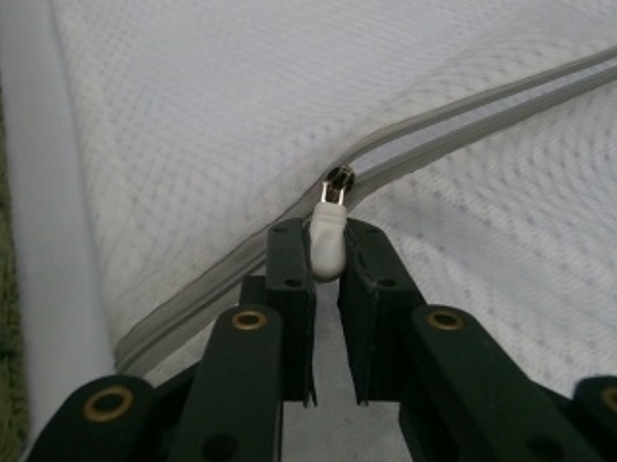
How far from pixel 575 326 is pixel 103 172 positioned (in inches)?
6.70

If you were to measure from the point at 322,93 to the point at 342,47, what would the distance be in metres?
0.038

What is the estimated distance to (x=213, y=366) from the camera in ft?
0.196

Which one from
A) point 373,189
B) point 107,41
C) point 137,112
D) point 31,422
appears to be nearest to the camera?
point 31,422

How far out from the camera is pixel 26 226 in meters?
0.143

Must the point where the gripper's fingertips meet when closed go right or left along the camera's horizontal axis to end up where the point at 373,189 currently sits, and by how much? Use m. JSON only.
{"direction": "right", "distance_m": 0.020}

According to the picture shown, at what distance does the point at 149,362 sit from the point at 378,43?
0.183m

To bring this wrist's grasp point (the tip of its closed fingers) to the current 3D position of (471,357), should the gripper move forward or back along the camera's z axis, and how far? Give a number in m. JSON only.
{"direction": "back", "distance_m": 0.051}

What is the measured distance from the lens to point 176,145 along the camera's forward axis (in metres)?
0.168

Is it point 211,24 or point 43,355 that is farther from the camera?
point 211,24

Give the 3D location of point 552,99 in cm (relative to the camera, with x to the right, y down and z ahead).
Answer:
(9.9, -5.4, 17.7)

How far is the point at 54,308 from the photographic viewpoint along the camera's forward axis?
126mm

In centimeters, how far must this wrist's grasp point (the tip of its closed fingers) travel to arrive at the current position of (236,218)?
3.7

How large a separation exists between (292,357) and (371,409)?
1.62 inches

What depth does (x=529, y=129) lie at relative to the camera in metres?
0.169

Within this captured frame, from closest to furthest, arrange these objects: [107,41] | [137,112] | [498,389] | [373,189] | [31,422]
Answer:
[498,389], [31,422], [373,189], [137,112], [107,41]

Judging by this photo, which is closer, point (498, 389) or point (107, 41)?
point (498, 389)

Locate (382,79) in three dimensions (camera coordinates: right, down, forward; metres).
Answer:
(0.033, -0.069, 0.194)

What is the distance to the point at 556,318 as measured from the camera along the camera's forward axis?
0.129 meters

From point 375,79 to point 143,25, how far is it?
0.424ft

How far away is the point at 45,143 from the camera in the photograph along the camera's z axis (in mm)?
168

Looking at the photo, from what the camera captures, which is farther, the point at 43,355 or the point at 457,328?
the point at 43,355

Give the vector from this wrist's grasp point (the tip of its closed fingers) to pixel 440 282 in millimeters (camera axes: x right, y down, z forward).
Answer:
(35, 7, 5)

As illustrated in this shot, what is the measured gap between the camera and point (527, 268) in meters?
0.138

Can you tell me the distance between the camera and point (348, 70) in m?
0.198

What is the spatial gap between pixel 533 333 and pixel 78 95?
8.05 inches

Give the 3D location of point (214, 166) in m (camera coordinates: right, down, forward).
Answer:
(-0.037, -0.025, 0.162)
